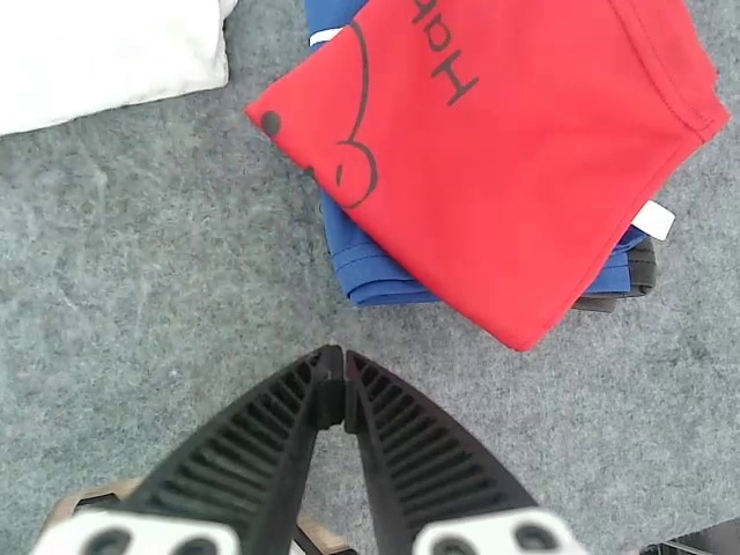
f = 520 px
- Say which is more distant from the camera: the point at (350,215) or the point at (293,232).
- the point at (293,232)
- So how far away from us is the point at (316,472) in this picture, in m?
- 0.243 m
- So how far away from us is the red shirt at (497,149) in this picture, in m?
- 0.218 m
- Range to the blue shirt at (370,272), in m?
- 0.207 m
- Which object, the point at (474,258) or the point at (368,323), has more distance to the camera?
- the point at (368,323)
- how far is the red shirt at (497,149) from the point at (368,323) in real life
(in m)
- 0.099 m
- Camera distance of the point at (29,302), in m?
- 0.214 m
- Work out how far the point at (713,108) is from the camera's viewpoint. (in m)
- 0.236 m
